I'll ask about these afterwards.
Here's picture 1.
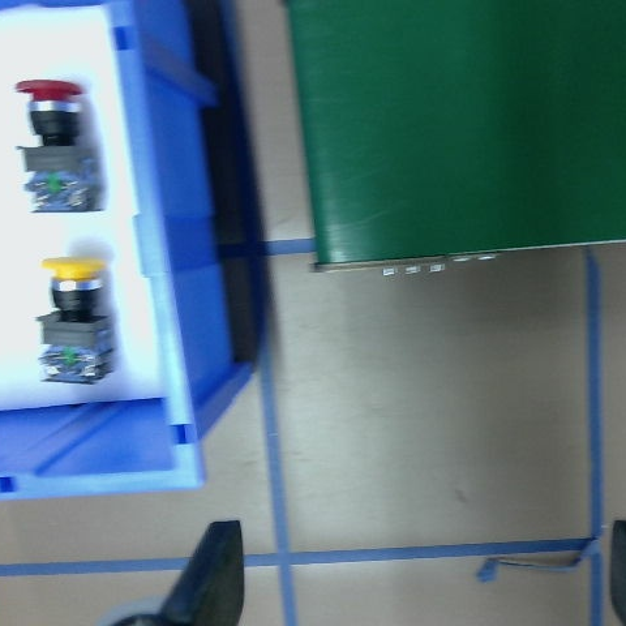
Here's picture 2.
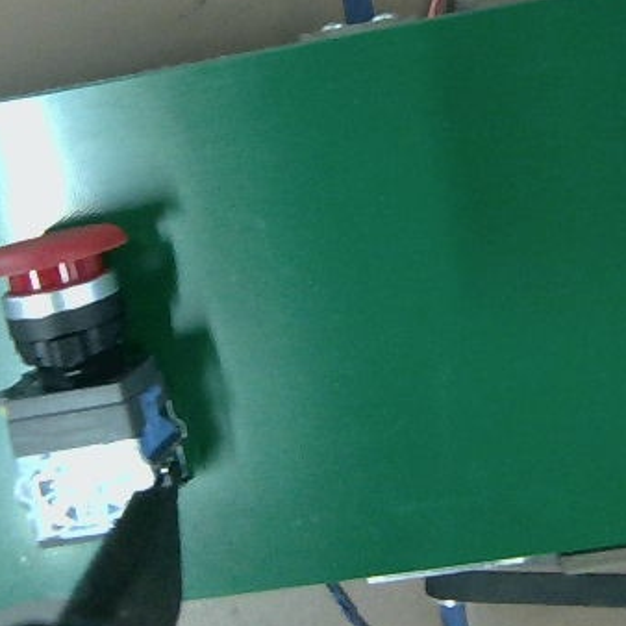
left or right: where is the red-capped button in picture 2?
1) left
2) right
1) left
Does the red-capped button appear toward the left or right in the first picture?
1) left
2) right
1) left
